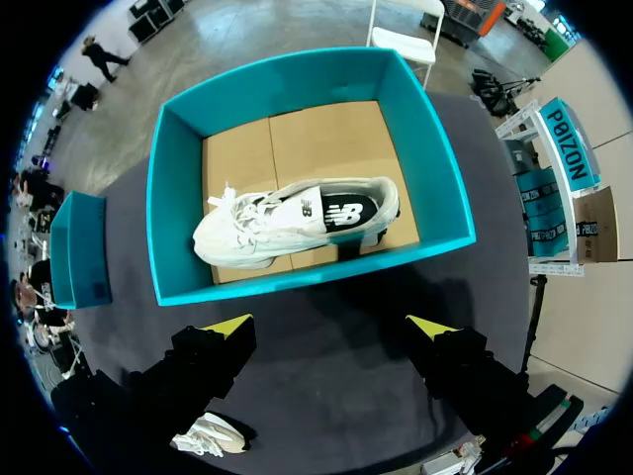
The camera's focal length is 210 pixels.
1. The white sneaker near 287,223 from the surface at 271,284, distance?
Around 72 mm
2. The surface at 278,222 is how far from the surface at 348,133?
Around 218 mm
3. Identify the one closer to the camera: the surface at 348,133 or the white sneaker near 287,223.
The white sneaker near 287,223
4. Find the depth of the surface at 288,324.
Around 317 mm
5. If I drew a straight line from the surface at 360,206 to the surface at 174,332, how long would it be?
Around 432 mm
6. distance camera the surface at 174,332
Around 312 mm
